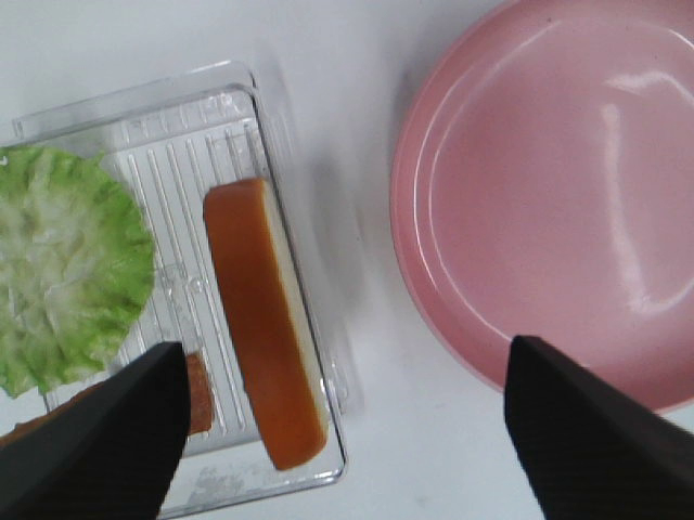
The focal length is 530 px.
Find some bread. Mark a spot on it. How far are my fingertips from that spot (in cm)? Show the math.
Where the fingertips would meet: pixel (344, 376), depth ~ 12.1 cm
Bread: pixel (266, 326), depth ~ 15.9 cm
Ahead = object depth - fingertip depth = 15.9 - 12.1 = 3.8 cm
Right of the fingertips ~ -2.3 cm
Down from the fingertips ~ -0.5 cm
Straight-line distance = sqrt(ahead**2 + right**2 + down**2) = sqrt(3.8**2 + (-2.3)**2 + (-0.5)**2) = 4.5 cm
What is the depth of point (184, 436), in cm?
11.8
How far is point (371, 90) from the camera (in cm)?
28.8
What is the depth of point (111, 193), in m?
0.285
